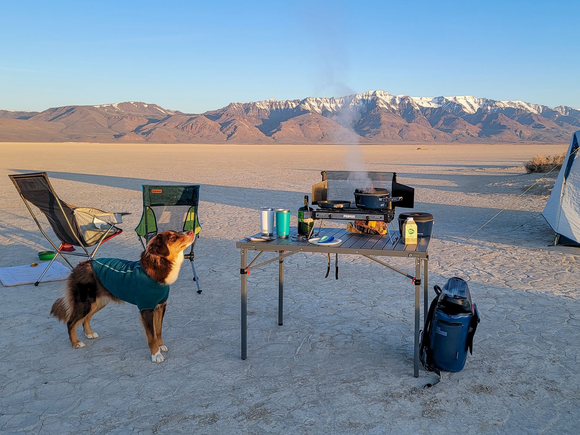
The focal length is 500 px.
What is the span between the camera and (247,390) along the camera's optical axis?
351 cm

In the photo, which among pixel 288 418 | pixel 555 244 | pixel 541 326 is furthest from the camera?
pixel 555 244

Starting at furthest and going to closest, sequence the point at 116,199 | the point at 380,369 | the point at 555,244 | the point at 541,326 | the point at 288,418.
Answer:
the point at 116,199 > the point at 555,244 > the point at 541,326 > the point at 380,369 > the point at 288,418

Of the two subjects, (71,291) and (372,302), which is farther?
(372,302)

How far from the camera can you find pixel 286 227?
4.04 m

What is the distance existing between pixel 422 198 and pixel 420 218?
435 inches

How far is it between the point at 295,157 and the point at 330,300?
40.8 m

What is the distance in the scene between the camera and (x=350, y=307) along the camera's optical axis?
5.18 meters

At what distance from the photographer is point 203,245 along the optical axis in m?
8.07

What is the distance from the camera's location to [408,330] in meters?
4.55

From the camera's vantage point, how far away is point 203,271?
21.5 feet

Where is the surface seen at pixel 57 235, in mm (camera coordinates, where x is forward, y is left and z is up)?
(6015, 2736, -218)

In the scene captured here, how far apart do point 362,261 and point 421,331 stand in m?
2.97

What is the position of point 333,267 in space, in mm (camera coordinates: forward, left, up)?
(6788, -588, -670)

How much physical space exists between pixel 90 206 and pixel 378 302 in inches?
378

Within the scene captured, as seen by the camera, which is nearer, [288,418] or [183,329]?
[288,418]

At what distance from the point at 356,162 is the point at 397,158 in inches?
1496

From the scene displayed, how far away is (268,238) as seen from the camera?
4.02 metres

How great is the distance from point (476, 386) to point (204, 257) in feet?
15.0

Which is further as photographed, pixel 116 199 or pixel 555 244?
pixel 116 199

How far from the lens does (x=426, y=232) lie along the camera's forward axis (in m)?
4.13

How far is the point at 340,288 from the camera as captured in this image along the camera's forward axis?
5842 millimetres

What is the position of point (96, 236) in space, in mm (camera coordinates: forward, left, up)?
(6173, 2339, -228)
